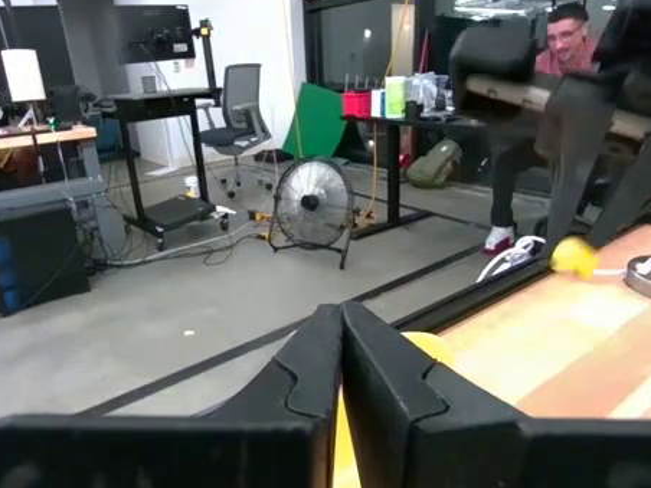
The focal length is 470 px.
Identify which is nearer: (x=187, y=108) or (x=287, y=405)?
(x=287, y=405)

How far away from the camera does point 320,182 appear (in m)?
2.704

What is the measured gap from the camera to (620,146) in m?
0.240

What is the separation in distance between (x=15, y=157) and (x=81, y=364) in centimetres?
111.3

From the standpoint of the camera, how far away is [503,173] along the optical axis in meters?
2.482

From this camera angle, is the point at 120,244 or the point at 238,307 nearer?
the point at 238,307

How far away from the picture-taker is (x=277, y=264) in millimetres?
2704

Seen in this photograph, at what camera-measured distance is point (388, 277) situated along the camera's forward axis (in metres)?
2.492

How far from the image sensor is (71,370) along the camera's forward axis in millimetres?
1782

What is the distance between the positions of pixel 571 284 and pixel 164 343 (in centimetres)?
175.4

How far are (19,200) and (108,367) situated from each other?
0.960 meters

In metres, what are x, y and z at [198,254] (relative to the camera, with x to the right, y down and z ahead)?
(-0.803, 0.064, 2.885)

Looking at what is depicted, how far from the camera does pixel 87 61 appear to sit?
12.575ft

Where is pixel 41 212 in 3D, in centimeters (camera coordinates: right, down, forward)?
(-137.5, -15.3, 216.2)

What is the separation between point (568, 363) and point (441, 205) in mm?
3321

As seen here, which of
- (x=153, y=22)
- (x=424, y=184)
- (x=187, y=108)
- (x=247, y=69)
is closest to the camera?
(x=153, y=22)

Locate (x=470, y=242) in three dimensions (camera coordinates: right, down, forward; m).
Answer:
(0.880, -0.008, 2.911)

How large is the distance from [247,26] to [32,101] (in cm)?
298.0

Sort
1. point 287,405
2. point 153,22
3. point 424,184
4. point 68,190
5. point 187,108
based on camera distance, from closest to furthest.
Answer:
point 287,405, point 68,190, point 153,22, point 187,108, point 424,184

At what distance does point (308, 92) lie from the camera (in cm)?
426.2

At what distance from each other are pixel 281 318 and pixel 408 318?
1.712 metres

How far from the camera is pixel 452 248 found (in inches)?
112.08

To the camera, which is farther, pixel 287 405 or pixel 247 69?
pixel 247 69
